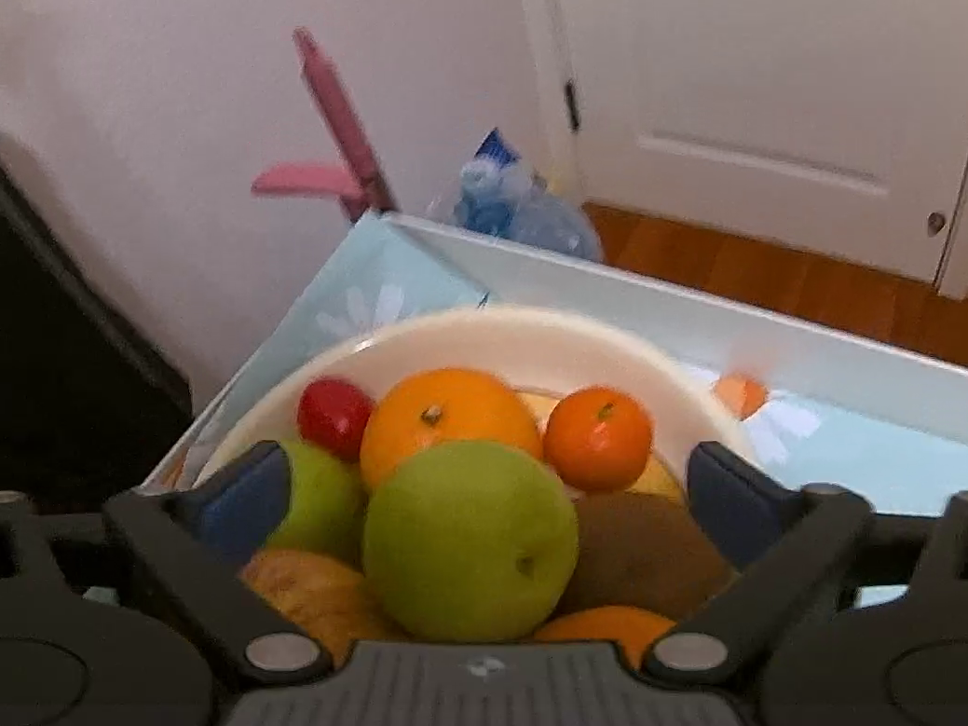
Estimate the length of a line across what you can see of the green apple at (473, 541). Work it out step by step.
Physical size ≈ 5.3 cm
Endpoints: (363, 541), (578, 541)
Apparent size = 578 − 363 = 215 px
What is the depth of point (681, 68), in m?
1.165
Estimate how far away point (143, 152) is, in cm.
69.2
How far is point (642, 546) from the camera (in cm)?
18.6
